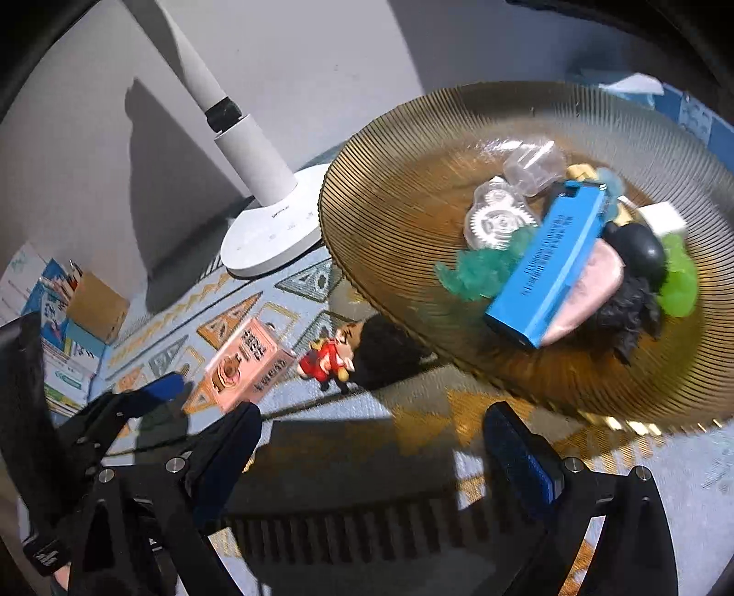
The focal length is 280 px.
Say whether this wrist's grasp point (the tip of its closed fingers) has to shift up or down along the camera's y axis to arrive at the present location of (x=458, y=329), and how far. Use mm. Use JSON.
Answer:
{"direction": "up", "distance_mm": 35}

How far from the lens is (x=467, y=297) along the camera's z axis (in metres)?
0.12

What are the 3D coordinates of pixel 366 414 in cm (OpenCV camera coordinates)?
(-0.2, 4.4, 13.6)

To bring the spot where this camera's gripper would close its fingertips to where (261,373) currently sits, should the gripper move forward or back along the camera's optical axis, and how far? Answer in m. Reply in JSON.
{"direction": "forward", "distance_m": 0.024}

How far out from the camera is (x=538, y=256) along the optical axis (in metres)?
0.09

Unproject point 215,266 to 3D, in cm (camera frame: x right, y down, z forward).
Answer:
(-17.7, -6.7, 28.5)

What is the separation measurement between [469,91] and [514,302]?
196 millimetres

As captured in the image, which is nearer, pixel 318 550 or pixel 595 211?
pixel 595 211

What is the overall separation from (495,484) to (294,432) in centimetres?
10.6

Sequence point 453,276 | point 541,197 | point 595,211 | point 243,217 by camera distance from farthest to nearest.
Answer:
1. point 243,217
2. point 541,197
3. point 453,276
4. point 595,211

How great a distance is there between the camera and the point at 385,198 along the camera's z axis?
159 mm

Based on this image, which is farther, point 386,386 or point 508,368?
point 386,386

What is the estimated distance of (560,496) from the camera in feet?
0.17

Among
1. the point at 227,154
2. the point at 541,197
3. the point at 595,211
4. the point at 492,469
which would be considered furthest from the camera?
the point at 227,154

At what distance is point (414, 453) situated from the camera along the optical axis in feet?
0.39

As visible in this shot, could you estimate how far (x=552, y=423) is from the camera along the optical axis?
10.0 cm

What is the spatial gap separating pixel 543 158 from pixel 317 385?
0.21 metres

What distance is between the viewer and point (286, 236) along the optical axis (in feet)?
0.72

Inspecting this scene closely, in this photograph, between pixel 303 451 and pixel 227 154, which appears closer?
pixel 303 451

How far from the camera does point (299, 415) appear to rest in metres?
0.15

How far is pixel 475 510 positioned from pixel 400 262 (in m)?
0.12

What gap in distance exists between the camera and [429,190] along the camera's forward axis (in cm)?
17.9

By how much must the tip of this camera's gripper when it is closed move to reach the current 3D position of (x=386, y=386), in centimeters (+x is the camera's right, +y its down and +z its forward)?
(0.7, -0.6, 1.1)

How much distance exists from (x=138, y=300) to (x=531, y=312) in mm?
538

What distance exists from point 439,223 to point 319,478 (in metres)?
0.17

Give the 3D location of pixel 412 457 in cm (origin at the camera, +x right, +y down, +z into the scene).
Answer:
(1.9, 6.0, 11.6)

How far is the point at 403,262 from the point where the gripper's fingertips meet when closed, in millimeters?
69
